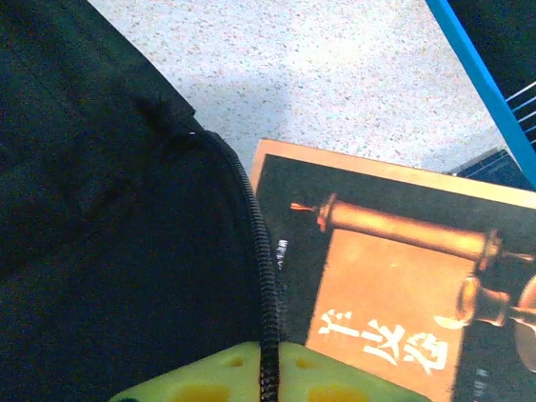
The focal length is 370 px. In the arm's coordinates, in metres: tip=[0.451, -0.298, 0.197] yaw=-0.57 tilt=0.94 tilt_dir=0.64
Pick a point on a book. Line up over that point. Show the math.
Book: at (424, 279)
Spot straight below the gripper: (154, 369)
Offset right in the picture ≈ 0.074 m
Offset up in the picture ≈ 0.033 m
Picture right, in the arm's axes = (cos(yaw), sin(yaw)) = (cos(-0.57), sin(-0.57)) = (0.842, -0.540)
Picture up, in the arm's axes = (-sin(yaw), cos(yaw)) = (0.540, 0.842)
Move = offset right * picture right + offset up * picture up = 0.074 * (0.842, -0.540) + 0.033 * (0.540, 0.842) = (0.080, -0.012) m
Goal = tip + move = (0.451, -0.298) + (0.080, -0.012) = (0.531, -0.310) m
Distance to move = sqrt(0.080^2 + (-0.012)^2) = 0.081 m
Lined up to begin with (within 0.02 m)? 0.081 >= 0.02, so no
